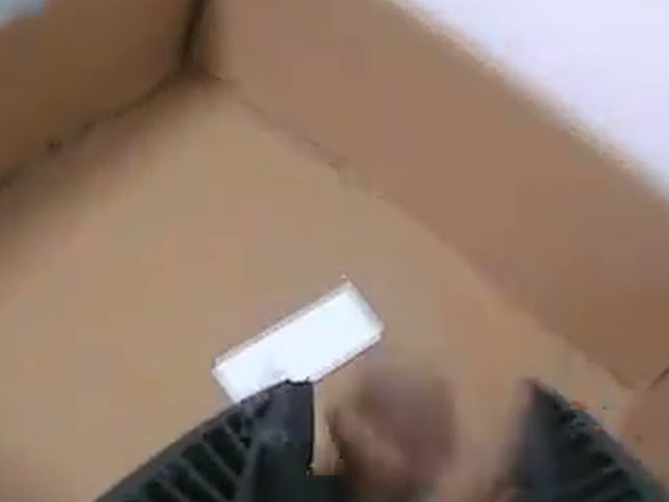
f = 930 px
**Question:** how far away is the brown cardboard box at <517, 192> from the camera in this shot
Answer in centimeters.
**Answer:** 26.7 cm

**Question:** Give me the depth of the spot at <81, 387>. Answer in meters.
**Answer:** 0.236 m

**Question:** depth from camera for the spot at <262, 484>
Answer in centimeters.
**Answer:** 11.8 cm

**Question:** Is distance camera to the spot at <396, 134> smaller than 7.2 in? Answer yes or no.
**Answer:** no

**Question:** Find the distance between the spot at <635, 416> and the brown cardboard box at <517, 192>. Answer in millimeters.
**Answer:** 79 mm

